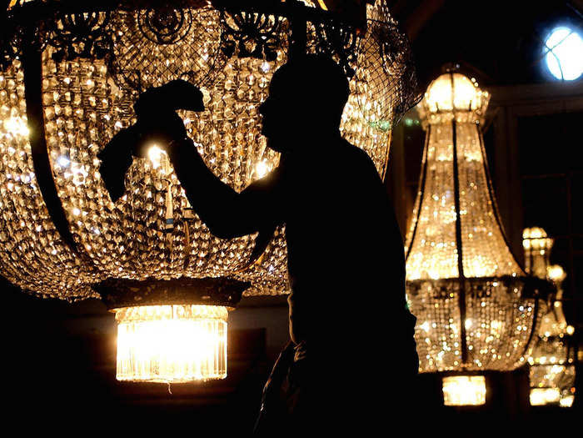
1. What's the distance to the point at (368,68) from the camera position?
14.1 ft
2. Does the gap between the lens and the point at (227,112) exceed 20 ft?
nope
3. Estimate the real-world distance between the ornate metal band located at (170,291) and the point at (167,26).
2.4 ft
